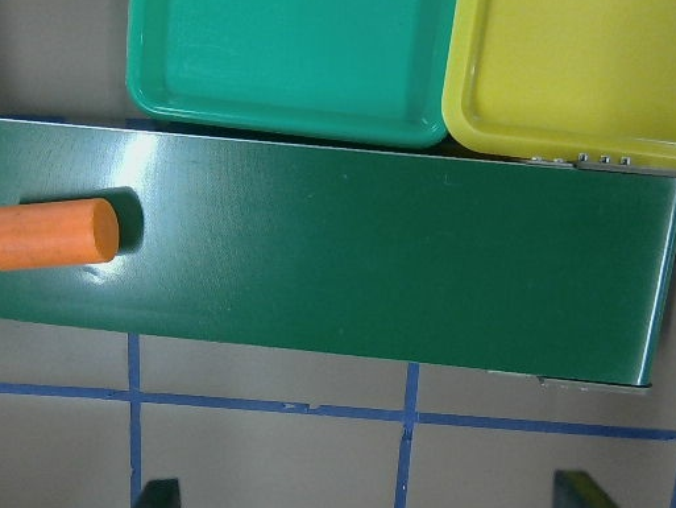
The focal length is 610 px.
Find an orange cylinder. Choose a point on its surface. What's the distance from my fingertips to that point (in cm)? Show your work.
Where the fingertips would meet: pixel (362, 488), depth ≈ 16.0 cm
Orange cylinder: pixel (49, 234), depth ≈ 42.3 cm
Ahead = object depth - fingertip depth = 42.3 - 16.0 = 26.3 cm
Right of the fingertips ≈ -19.7 cm
Down from the fingertips ≈ -8.1 cm
Total distance = sqrt(ahead^2 + right^2 + down^2) = sqrt(26.3^2 + (-19.7)^2 + (-8.1)^2) = 33.8 cm
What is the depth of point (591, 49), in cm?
46.2
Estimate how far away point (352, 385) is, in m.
0.533
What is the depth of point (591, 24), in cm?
45.8
